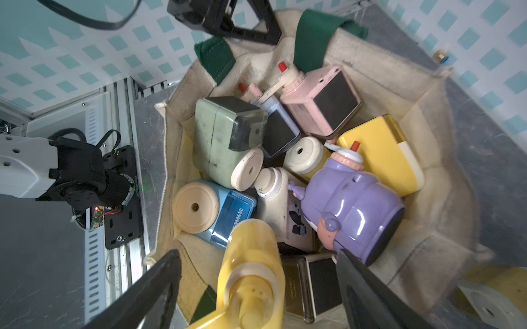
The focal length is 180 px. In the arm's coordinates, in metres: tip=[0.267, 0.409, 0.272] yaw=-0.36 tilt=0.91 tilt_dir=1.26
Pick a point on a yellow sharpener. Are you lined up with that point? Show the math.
Yellow sharpener: pixel (248, 279)
Going straight down, the gripper lands at: (263, 262)
Error right in the image: about -0.010 m
Error up in the image: about -0.008 m
Image right, in the arm's axes = (cos(yaw), sin(yaw)) = (cos(-0.36), sin(-0.36)) = (0.936, -0.352)
Image up, in the arm's axes = (-sin(yaw), cos(yaw)) = (0.352, 0.936)
Move = error right * image right + error up * image up = -0.010 * (0.936, -0.352) + (-0.008) * (0.352, 0.936) = (-0.012, -0.004) m
Goal = tip + move = (0.267, 0.409) + (-0.012, -0.004) = (0.255, 0.405) m
Length of the move = sqrt((-0.012)^2 + (-0.004)^2) = 0.013 m
Lined up (within 0.02 m)? 0.013 < 0.02, so yes
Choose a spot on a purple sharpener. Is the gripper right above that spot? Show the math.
Purple sharpener: pixel (351, 204)
Going straight down, the gripper lands at: (263, 262)
Error right in the image: about 0.070 m
Error up in the image: about 0.039 m
Image right, in the arm's axes = (cos(yaw), sin(yaw)) = (cos(-0.36), sin(-0.36)) = (0.936, -0.352)
Image up, in the arm's axes = (-sin(yaw), cos(yaw)) = (0.352, 0.936)
Move = error right * image right + error up * image up = 0.070 * (0.936, -0.352) + 0.039 * (0.352, 0.936) = (0.079, 0.012) m
Goal = tip + move = (0.267, 0.409) + (0.079, 0.012) = (0.346, 0.421) m
Length of the move = sqrt(0.079^2 + 0.012^2) = 0.080 m
Lined up (within 0.02 m)? 0.080 >= 0.02, so no
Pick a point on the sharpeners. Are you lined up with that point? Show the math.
Sharpeners: pixel (219, 142)
Going straight down, the gripper lands at: (263, 262)
Error right in the image: about -0.043 m
Error up in the image: about 0.095 m
Image right, in the arm's axes = (cos(yaw), sin(yaw)) = (cos(-0.36), sin(-0.36)) = (0.936, -0.352)
Image up, in the arm's axes = (-sin(yaw), cos(yaw)) = (0.352, 0.936)
Move = error right * image right + error up * image up = -0.043 * (0.936, -0.352) + 0.095 * (0.352, 0.936) = (-0.007, 0.104) m
Goal = tip + move = (0.267, 0.409) + (-0.007, 0.104) = (0.260, 0.513) m
Length of the move = sqrt((-0.007)^2 + 0.104^2) = 0.104 m
Lined up (within 0.02 m)? 0.104 >= 0.02, so no
